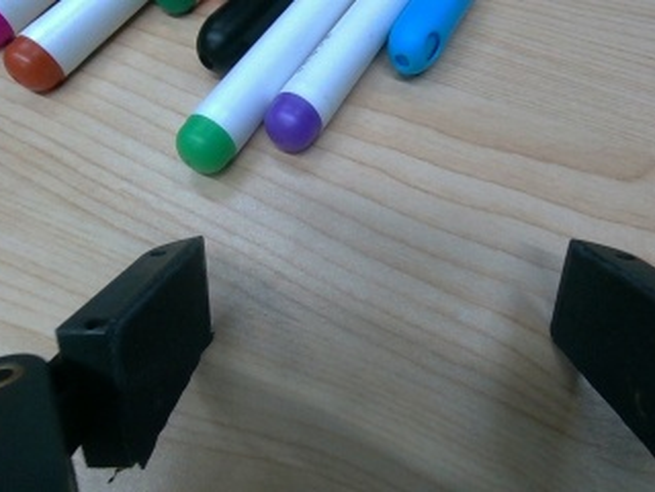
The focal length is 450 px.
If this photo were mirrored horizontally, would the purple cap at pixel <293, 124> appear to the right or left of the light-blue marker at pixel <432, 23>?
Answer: right
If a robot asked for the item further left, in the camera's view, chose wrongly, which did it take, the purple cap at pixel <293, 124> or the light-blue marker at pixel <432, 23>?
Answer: the light-blue marker
